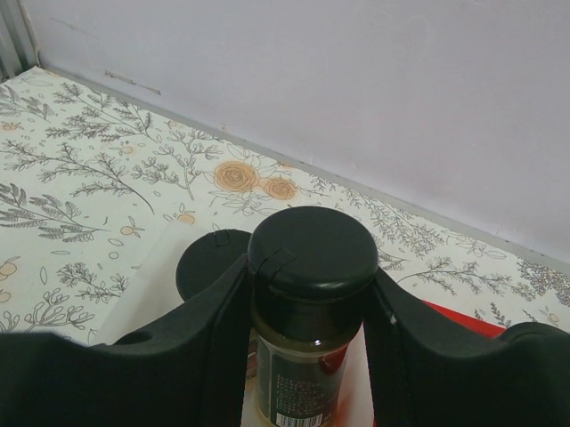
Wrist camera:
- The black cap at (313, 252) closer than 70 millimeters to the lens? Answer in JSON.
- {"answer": false}
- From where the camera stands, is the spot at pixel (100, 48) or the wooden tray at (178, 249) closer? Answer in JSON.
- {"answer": null}
